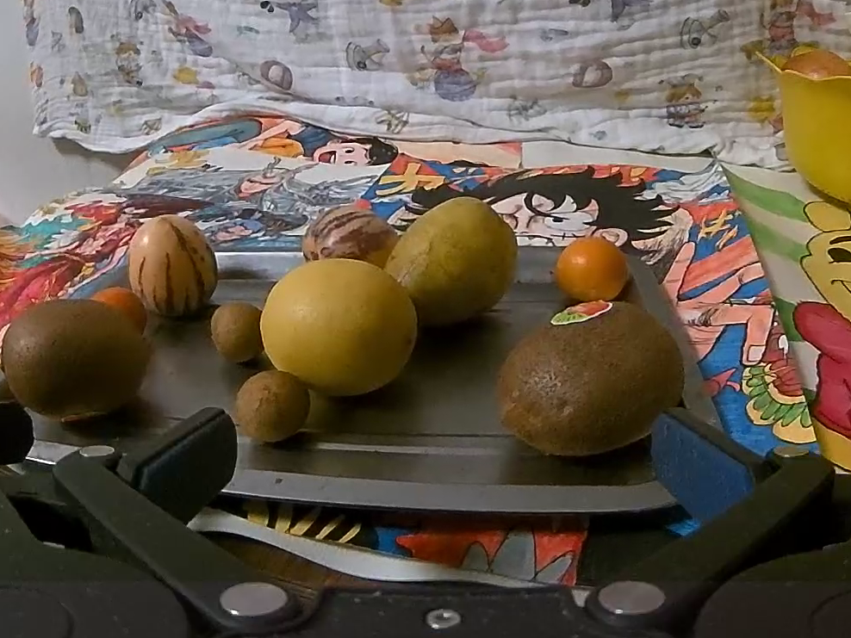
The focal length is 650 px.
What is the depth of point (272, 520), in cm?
19.3
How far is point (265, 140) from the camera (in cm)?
59.5
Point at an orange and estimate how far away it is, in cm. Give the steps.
Pixel: (592, 269)
Opposite edges: (568, 295), (616, 247)
Span in the image = √((616 - 568)² + (295 - 247)²) = 68 px
Actual span ≈ 3.4 cm
Depth = focal length × actual span / span in the image = 650 × 3.4 / 68 = 32.5 cm
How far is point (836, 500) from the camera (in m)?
0.076
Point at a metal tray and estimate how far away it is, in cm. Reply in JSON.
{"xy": [425, 444], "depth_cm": 22.5}
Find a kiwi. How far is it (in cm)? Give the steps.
Pixel: (271, 401)
Opposite edges: (236, 401), (308, 412)
Span in the image = √((308 - 236)² + (412 - 401)²) = 73 px
Actual span ≈ 2.6 cm
Depth = focal length × actual span / span in the image = 650 × 2.6 / 73 = 23.2 cm
